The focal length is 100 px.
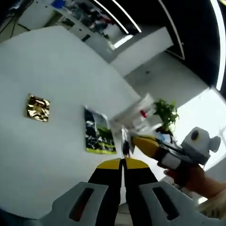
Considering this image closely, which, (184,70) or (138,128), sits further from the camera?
(184,70)

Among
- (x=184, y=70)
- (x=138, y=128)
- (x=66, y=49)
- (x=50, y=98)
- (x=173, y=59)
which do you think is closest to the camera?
(x=50, y=98)

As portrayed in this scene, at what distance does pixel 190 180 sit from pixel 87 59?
0.763m

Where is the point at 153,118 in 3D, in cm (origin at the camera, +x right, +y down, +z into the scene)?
(43.5, 5.7, 102.0)

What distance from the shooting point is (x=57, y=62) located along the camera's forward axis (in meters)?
0.319

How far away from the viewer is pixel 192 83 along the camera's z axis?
2.022 metres

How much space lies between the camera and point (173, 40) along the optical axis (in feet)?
6.830

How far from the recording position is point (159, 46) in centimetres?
217.0

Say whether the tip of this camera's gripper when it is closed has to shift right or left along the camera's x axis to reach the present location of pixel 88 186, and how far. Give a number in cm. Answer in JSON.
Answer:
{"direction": "left", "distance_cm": 2.4}

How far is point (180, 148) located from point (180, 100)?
2588 millimetres

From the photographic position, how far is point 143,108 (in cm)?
36.0

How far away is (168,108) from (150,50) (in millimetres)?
2219

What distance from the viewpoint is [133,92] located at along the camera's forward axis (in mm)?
1232

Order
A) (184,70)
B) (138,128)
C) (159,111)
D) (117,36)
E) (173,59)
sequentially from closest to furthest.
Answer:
1. (138,128)
2. (159,111)
3. (184,70)
4. (173,59)
5. (117,36)

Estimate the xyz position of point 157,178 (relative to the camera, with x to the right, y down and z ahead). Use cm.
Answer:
(25.2, 37.8, 44.0)

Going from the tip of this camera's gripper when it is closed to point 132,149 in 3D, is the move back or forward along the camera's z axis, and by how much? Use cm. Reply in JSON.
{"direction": "forward", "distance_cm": 4.5}

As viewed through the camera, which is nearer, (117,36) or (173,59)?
(173,59)

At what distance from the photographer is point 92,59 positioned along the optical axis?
0.701 meters

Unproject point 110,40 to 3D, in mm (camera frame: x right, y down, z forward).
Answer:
(-203, -4224, 4683)

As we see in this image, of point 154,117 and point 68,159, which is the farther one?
point 154,117

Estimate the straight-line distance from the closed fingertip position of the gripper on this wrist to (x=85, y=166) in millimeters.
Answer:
127

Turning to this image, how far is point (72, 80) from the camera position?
34.6cm

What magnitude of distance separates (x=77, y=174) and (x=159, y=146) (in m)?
0.173

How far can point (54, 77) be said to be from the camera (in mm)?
273

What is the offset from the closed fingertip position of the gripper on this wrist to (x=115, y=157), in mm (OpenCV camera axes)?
(3, 90, 180)

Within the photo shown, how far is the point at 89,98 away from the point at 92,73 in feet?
0.766

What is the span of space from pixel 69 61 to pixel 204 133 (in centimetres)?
54.9
